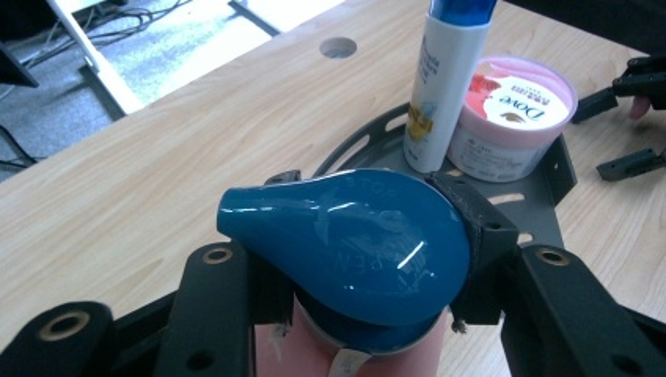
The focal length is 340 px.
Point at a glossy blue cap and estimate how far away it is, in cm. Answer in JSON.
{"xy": [354, 236], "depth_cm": 7.3}
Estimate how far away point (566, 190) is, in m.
0.280
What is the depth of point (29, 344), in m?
0.052
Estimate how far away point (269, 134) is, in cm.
36.8
